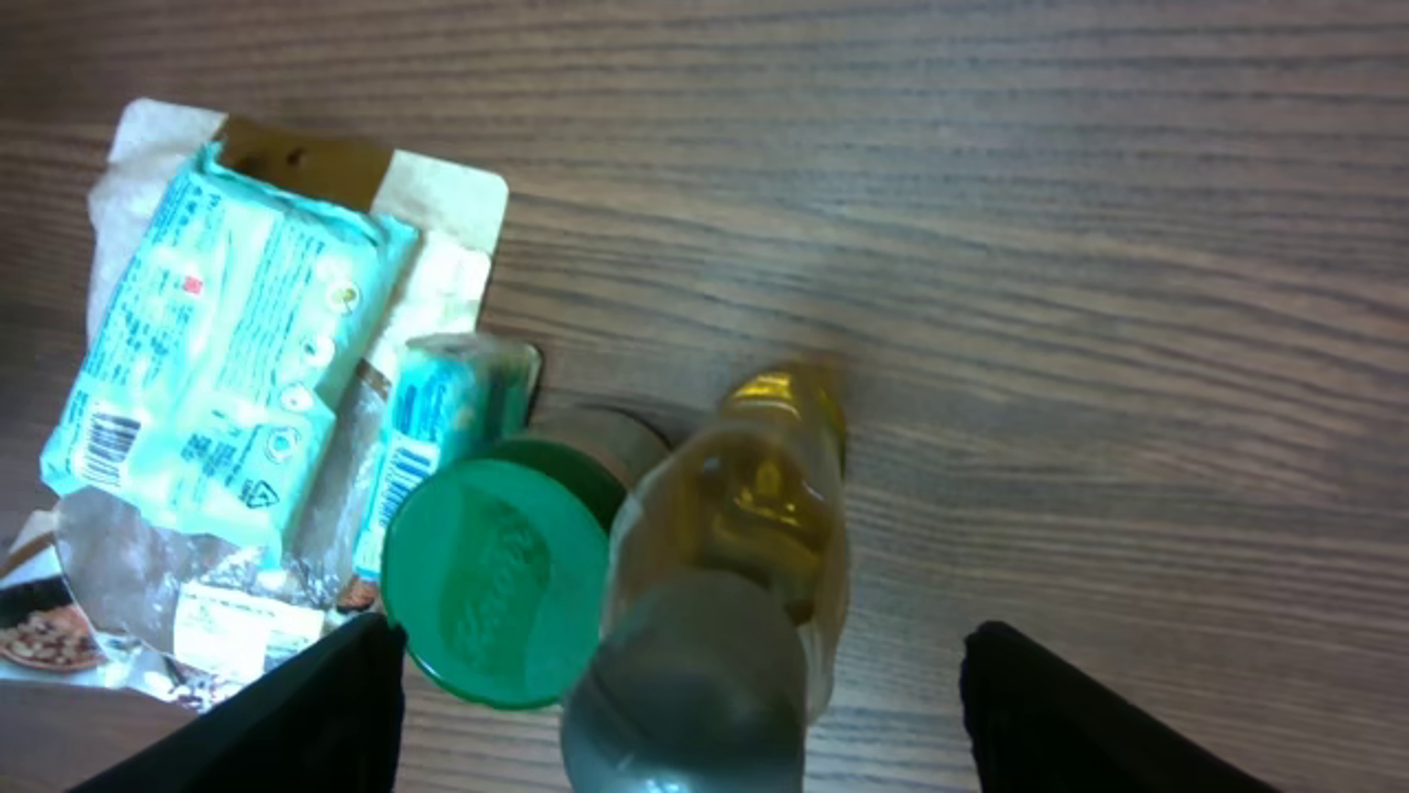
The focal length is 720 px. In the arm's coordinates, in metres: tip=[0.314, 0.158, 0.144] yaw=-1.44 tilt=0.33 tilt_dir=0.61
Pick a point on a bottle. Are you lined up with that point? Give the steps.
Bottle: at (696, 701)
Going straight down, the gripper lands at: (696, 655)
Error right in the image ≈ 0.001 m
Error up in the image ≈ 0.001 m
Image right, in the arm's axes = (cos(yaw), sin(yaw)) = (cos(-1.44), sin(-1.44)) = (0.130, -0.991)
Image up, in the arm's axes = (-sin(yaw), cos(yaw)) = (0.991, 0.130)
Move = error right × image right + error up × image up = 0.001 × (0.130, -0.991) + 0.001 × (0.991, 0.130) = (0.001, -0.001) m
Target = tip + move = (0.314, 0.158) + (0.001, -0.001) = (0.315, 0.157) m
Length of the move = √(0.001² + (-0.001)²) = 0.001 m
Lined up (within 0.02 m)? 0.001 < 0.02, so yes
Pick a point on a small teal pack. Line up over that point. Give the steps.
Small teal pack: at (467, 382)
Going straight down, the gripper lands at: (696, 655)
Error right in the image ≈ -0.086 m
Error up in the image ≈ 0.021 m
Image right, in the arm's axes = (cos(yaw), sin(yaw)) = (cos(-1.44), sin(-1.44)) = (0.130, -0.991)
Image up, in the arm's axes = (-sin(yaw), cos(yaw)) = (0.991, 0.130)
Move = error right × image right + error up × image up = -0.086 × (0.130, -0.991) + 0.021 × (0.991, 0.130) = (0.010, 0.088) m
Target = tip + move = (0.314, 0.158) + (0.010, 0.088) = (0.324, 0.246) m
Length of the move = √(0.010² + 0.088²) = 0.089 m
Lined up to begin with (within 0.02 m)? 0.089 ≥ 0.02, so no
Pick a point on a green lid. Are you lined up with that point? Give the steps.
Green lid: at (496, 542)
Going straight down, the gripper lands at: (696, 655)
Error right in the image ≈ -0.062 m
Error up in the image ≈ -0.013 m (measured in the arm's xy plane; from this camera angle, the point appears above the landing spot)
Image right, in the arm's axes = (cos(yaw), sin(yaw)) = (cos(-1.44), sin(-1.44)) = (0.130, -0.991)
Image up, in the arm's axes = (-sin(yaw), cos(yaw)) = (0.991, 0.130)
Move = error right × image right + error up × image up = -0.062 × (0.130, -0.991) + (-0.013) × (0.991, 0.130) = (-0.021, 0.060) m
Target = tip + move = (0.314, 0.158) + (-0.021, 0.060) = (0.293, 0.218) m
Length of the move = √((-0.021)² + 0.060²) = 0.064 m
Lined up (within 0.02 m)? 0.064 ≥ 0.02, so no
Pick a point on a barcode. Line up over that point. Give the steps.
Barcode: at (111, 430)
Going straight down, the gripper lands at: (696, 655)
Error right in the image ≈ -0.206 m
Error up in the image ≈ 0.003 m
Image right, in the arm's axes = (cos(yaw), sin(yaw)) = (cos(-1.44), sin(-1.44)) = (0.130, -0.991)
Image up, in the arm's axes = (-sin(yaw), cos(yaw)) = (0.991, 0.130)
Move = error right × image right + error up × image up = -0.206 × (0.130, -0.991) + 0.003 × (0.991, 0.130) = (-0.024, 0.205) m
Target = tip + move = (0.314, 0.158) + (-0.024, 0.205) = (0.290, 0.363) m
Length of the move = √((-0.024)² + 0.205²) = 0.206 m
Lined up to begin with (within 0.02 m)? 0.206 ≥ 0.02, so no
